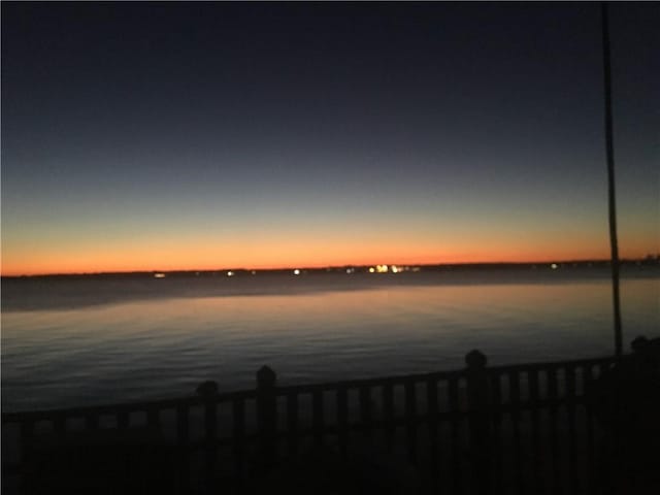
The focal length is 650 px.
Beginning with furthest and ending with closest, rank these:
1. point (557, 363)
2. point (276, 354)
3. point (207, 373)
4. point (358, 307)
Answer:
point (358, 307) > point (276, 354) > point (207, 373) > point (557, 363)

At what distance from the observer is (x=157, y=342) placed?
39000 mm

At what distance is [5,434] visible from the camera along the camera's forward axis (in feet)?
53.5

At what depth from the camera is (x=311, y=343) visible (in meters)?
37.1

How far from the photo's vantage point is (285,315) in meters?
62.1

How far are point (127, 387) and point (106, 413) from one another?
20683mm

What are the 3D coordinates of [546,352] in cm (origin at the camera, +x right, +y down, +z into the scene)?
(1034, 501, 3131)

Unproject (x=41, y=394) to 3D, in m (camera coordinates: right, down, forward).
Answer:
(-10.50, 5.35, 23.83)

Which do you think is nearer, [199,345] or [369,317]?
[199,345]

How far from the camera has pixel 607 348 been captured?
32094 mm

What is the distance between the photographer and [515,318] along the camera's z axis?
161 feet

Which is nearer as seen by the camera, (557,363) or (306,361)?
(557,363)

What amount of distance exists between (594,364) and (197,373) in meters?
22.0

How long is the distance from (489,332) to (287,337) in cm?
1247

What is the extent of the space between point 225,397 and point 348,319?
155 ft

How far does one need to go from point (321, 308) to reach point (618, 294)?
203 feet

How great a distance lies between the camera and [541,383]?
19219 millimetres

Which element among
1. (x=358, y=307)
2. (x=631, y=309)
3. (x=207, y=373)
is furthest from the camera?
(x=358, y=307)

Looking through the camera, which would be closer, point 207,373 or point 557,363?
point 557,363

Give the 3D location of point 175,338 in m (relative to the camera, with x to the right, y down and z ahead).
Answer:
(-9.78, 5.79, 41.47)

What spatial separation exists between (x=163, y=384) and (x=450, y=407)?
20218mm

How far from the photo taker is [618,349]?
8203 millimetres

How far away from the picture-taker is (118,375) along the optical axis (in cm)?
2744
